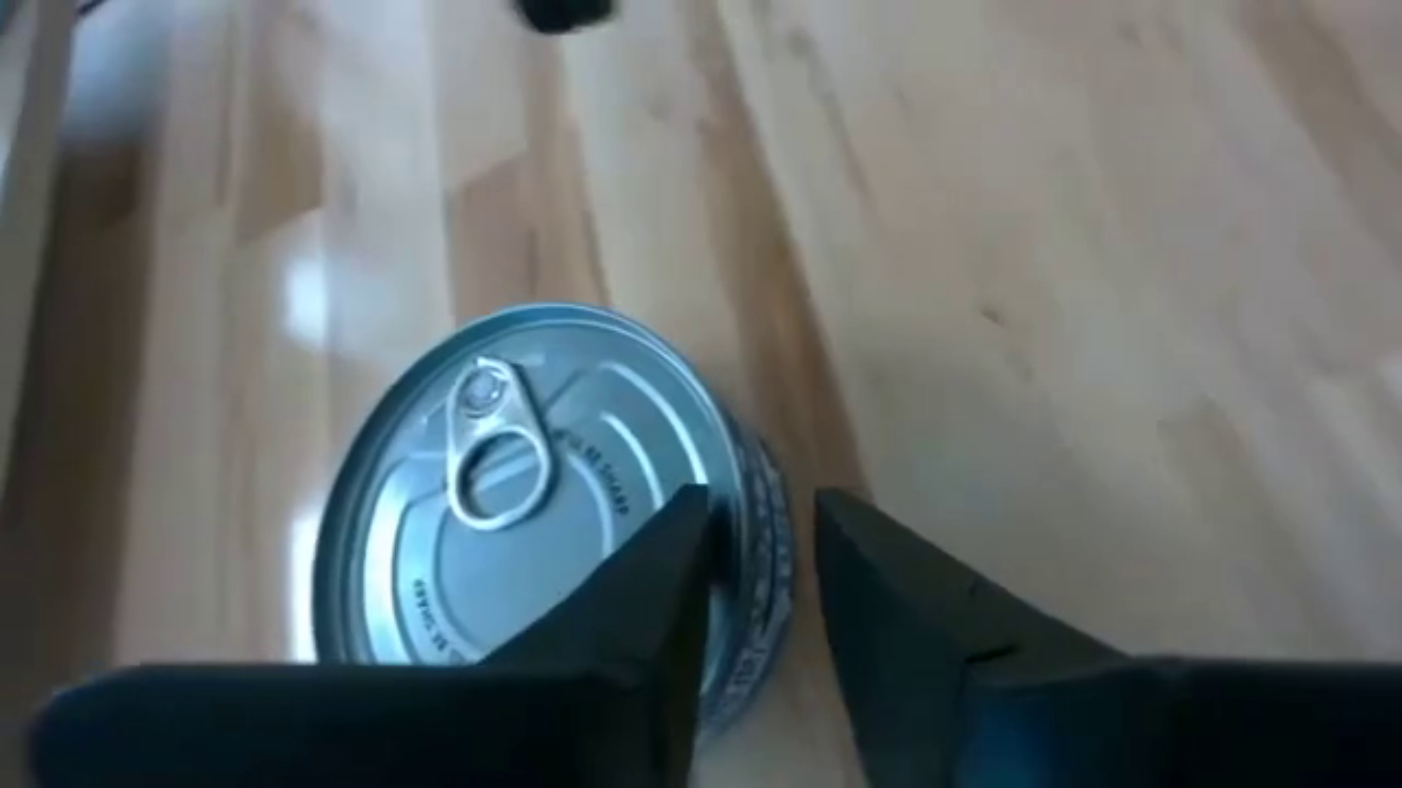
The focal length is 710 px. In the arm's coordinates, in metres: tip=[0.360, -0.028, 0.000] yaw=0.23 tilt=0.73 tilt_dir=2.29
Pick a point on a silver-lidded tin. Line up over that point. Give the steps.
Silver-lidded tin: at (548, 425)
Spot straight below the gripper: (770, 524)
Error right in the picture ≈ -0.031 m
Error up in the picture ≈ 0.014 m
Picture right, in the arm's axes = (cos(yaw), sin(yaw)) = (cos(0.23), sin(0.23)) = (0.974, 0.228)
Picture up, in the arm's axes = (-sin(yaw), cos(yaw)) = (-0.228, 0.974)
Move = error right * picture right + error up * picture up = -0.031 * (0.974, 0.228) + 0.014 * (-0.228, 0.974) = (-0.033, 0.007) m
Target = tip + move = (0.360, -0.028) + (-0.033, 0.007) = (0.327, -0.021) m
Length of the move = sqrt((-0.033)^2 + 0.007^2) = 0.034 m
Lined up already (within 0.02 m)? 0.034 >= 0.02, so no
